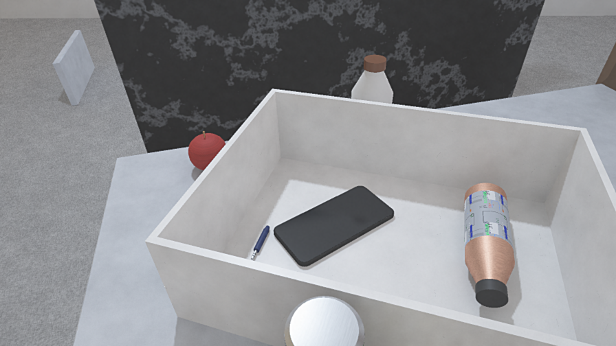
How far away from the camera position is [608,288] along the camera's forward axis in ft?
1.105

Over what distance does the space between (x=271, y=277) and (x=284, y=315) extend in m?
0.053

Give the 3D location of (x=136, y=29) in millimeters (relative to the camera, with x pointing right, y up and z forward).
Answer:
(-334, 279, 746)

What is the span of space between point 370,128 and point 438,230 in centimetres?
16.4

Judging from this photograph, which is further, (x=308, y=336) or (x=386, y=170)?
(x=386, y=170)

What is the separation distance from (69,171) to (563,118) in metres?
1.820

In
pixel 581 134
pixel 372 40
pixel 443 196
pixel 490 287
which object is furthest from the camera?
pixel 372 40

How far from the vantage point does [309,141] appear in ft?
1.913

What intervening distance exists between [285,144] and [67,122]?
190.5 cm

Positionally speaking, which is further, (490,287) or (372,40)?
(372,40)

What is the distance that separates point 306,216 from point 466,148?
0.231 meters

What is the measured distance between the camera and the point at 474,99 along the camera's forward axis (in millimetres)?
1060

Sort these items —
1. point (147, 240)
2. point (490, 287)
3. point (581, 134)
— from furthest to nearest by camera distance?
point (581, 134) > point (490, 287) > point (147, 240)

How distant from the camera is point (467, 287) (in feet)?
1.392

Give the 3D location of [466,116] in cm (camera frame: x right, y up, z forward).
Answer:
(20.0, 7.1, 48.3)

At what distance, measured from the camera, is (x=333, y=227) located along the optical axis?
0.487m

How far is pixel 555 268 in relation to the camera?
0.441 m

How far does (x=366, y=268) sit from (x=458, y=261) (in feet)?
0.356

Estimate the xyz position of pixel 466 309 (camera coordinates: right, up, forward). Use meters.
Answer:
(0.167, -0.143, 0.403)

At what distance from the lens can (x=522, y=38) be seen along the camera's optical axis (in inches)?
38.47

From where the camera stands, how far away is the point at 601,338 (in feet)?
1.098

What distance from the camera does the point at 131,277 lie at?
44.8 cm
